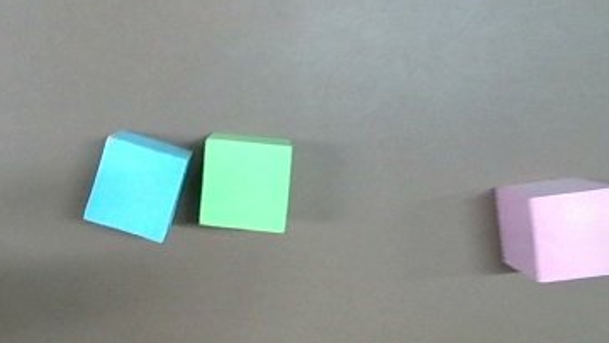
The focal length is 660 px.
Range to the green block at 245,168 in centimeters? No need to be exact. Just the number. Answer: 45
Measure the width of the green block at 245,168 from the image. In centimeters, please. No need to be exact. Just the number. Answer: 6
